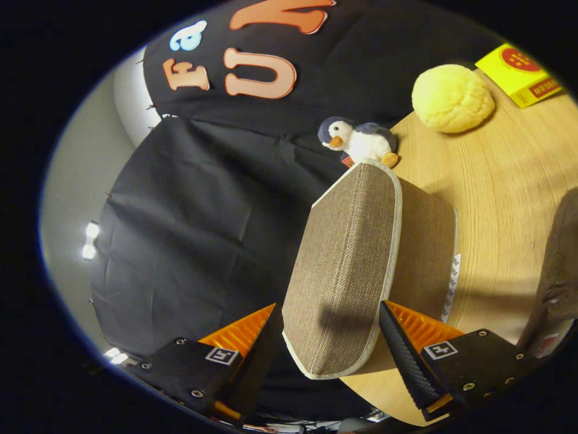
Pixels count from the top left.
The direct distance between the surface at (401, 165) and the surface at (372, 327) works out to 16.9 inches.
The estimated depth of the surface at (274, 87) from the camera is 24.3 inches.
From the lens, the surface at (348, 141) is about 17.7 inches away.
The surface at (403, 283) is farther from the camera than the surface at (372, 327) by 1.2 inches.
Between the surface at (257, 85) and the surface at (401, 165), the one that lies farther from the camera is the surface at (257, 85).
